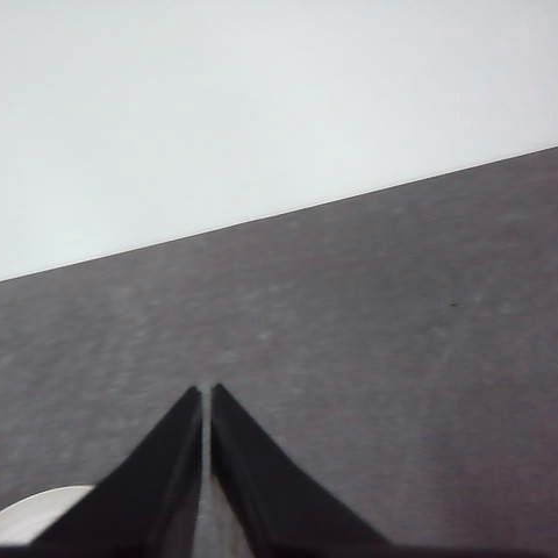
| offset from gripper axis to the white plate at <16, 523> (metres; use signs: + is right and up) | (-0.150, -0.265) |
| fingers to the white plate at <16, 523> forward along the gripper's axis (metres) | 0.218 |
